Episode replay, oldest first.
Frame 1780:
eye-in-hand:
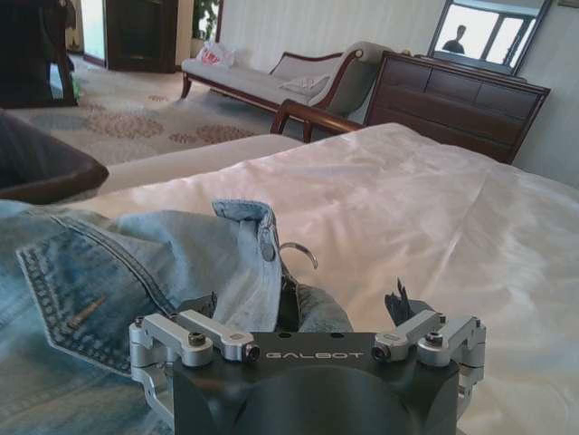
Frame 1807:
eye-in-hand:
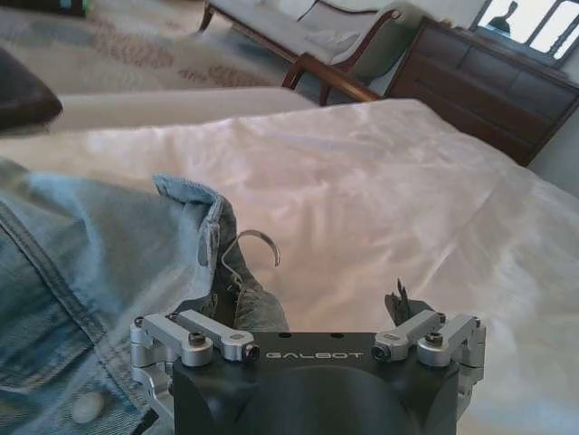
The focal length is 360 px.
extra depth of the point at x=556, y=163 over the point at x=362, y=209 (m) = 2.10
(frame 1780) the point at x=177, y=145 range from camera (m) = 2.53
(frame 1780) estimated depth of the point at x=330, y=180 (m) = 0.77
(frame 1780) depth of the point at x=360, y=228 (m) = 0.58
